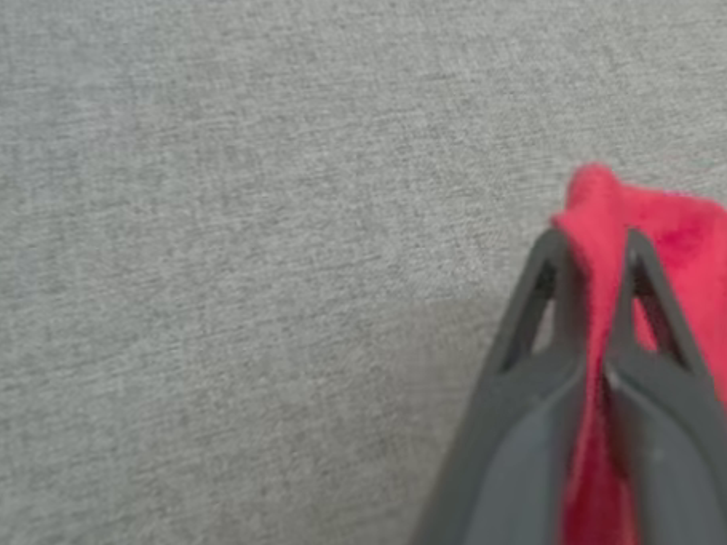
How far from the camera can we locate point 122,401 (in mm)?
161

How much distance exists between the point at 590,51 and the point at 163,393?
13.1 centimetres

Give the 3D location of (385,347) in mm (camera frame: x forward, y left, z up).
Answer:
(166, -5, -15)

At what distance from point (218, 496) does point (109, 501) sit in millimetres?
17

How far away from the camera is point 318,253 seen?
0.17m

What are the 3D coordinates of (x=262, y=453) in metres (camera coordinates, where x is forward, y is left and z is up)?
(0.157, 0.017, -0.033)

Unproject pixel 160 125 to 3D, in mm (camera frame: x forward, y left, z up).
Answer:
(187, 42, 32)

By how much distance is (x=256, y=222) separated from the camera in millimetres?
177

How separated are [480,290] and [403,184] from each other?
0.03 meters

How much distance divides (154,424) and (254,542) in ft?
0.09

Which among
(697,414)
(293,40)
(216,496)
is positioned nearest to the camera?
(697,414)

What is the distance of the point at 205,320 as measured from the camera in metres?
0.17

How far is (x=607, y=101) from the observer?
19.5 centimetres

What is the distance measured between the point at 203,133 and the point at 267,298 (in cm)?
4.2

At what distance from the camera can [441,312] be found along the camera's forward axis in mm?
169

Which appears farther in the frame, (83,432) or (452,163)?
(452,163)

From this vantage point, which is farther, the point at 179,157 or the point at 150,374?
the point at 179,157

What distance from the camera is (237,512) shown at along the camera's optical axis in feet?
0.50

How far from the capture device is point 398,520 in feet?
0.50

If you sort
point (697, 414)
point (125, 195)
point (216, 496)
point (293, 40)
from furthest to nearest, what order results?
point (293, 40)
point (125, 195)
point (216, 496)
point (697, 414)

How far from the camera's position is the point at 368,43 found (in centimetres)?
20.0

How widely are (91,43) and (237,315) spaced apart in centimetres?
7.5

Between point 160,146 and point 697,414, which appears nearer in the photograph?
point 697,414
